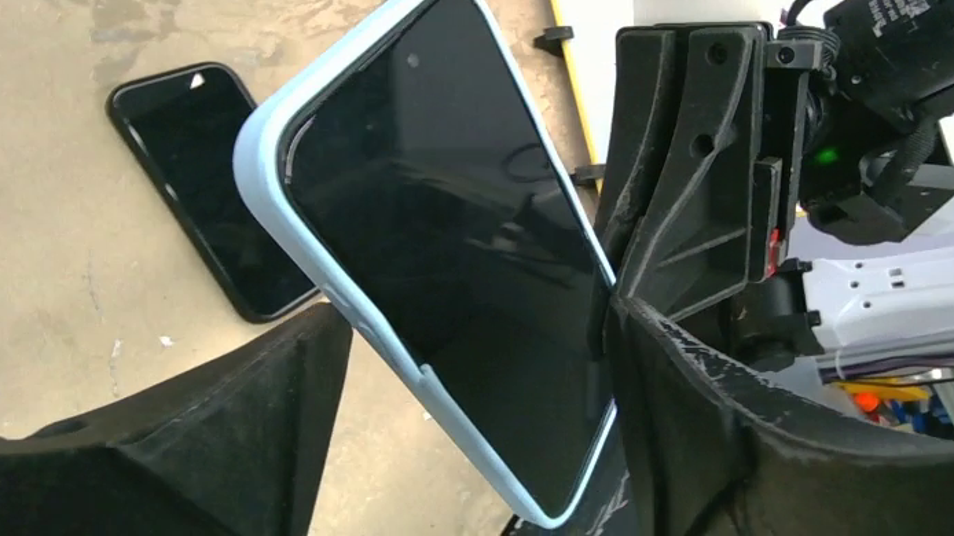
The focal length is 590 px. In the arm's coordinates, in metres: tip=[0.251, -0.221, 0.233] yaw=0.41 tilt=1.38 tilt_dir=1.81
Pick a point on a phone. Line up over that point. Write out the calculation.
Phone: at (406, 188)
Going straight down, the gripper lands at: (479, 311)
Error right in the image ≈ -0.033 m
Error up in the image ≈ 0.017 m
Image right, in the arm's axes = (cos(yaw), sin(yaw)) = (cos(0.41), sin(0.41)) = (0.917, 0.399)
Image up, in the arm's axes = (-sin(yaw), cos(yaw)) = (-0.399, 0.917)
Move = error right · image right + error up · image up = -0.033 · (0.917, 0.399) + 0.017 · (-0.399, 0.917) = (-0.037, 0.002) m
Goal = tip + move = (0.251, -0.221) + (-0.037, 0.002) = (0.214, -0.219) m
Distance to move = √((-0.037)² + 0.002²) = 0.037 m
Already lined up (within 0.02 m)? 0.037 ≥ 0.02, so no
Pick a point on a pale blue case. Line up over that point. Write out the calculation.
Pale blue case: at (256, 147)
Going straight down, the gripper lands at: (479, 311)
Error right in the image ≈ -0.065 m
Error up in the image ≈ 0.010 m
Image right, in the arm's axes = (cos(yaw), sin(yaw)) = (cos(0.41), sin(0.41)) = (0.917, 0.399)
Image up, in the arm's axes = (-sin(yaw), cos(yaw)) = (-0.399, 0.917)
Move = error right · image right + error up · image up = -0.065 · (0.917, 0.399) + 0.010 · (-0.399, 0.917) = (-0.064, -0.017) m
Goal = tip + move = (0.251, -0.221) + (-0.064, -0.017) = (0.187, -0.238) m
Distance to move = √((-0.064)² + (-0.017)²) = 0.066 m
Already lined up (within 0.02 m)? 0.066 ≥ 0.02, so no
